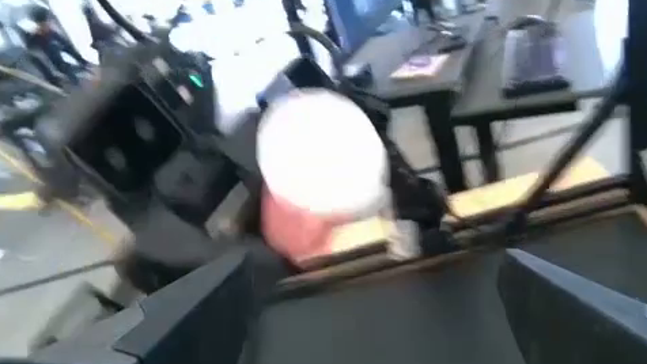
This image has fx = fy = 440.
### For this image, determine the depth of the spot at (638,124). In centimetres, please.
Maybe 67.2cm.

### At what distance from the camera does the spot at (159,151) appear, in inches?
The camera is 8.8in from the spot at (159,151).

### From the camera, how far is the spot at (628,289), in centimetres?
I'd estimate 61.2cm.

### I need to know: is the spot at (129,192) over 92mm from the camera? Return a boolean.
true

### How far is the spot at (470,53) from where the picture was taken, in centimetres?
I'd say 126.6cm.

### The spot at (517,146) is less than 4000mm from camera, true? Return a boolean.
true

